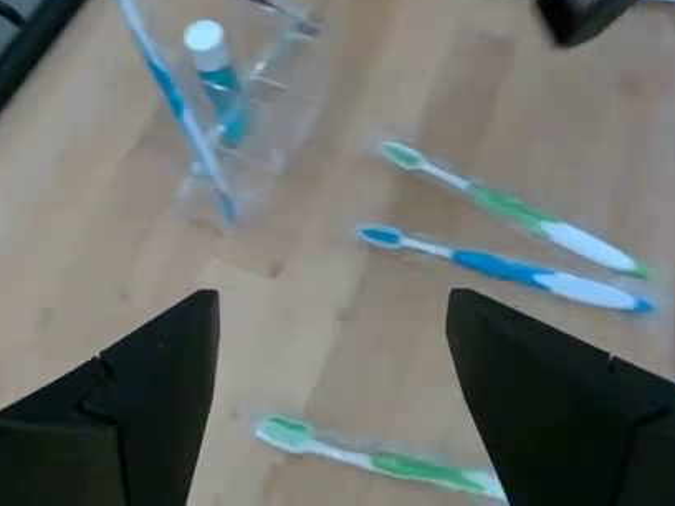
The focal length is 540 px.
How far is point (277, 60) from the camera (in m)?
0.417
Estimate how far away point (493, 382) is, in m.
0.087
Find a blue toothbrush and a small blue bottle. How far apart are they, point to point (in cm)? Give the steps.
Blue toothbrush: at (561, 283), depth ≈ 32.3 cm
Small blue bottle: at (204, 33), depth ≈ 30.7 cm
Difference in the image plane ≈ 25.9 cm
Depth difference = 32.3 − 30.7 = 1.6 cm
Distance = √(difference in the image plane² + depth difference²) = √(25.9² + 1.6²) = 25.9 cm
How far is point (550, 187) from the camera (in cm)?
35.8
